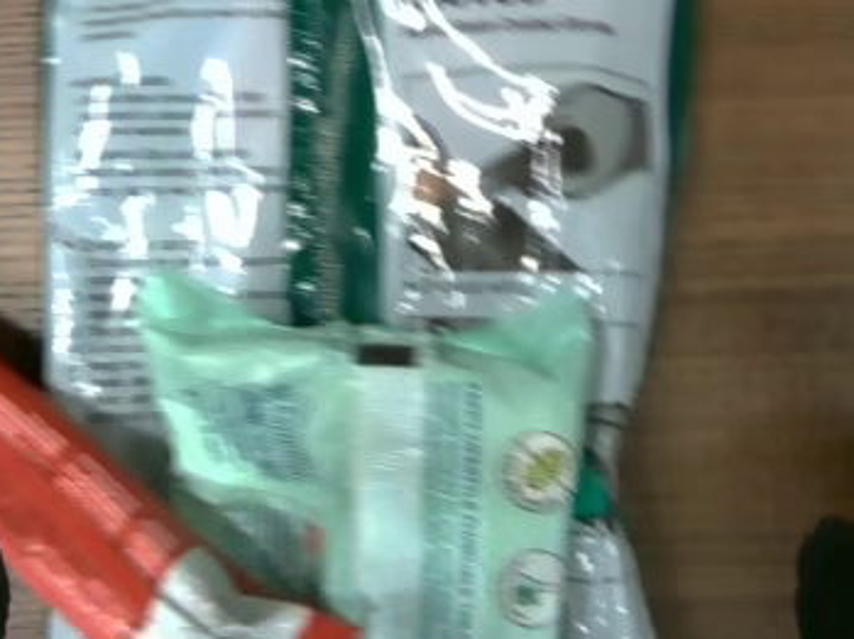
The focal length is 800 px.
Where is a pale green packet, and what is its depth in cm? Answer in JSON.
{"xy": [390, 434], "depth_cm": 12.7}
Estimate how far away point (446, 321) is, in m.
0.152
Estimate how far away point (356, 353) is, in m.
0.130
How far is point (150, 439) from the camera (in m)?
0.158
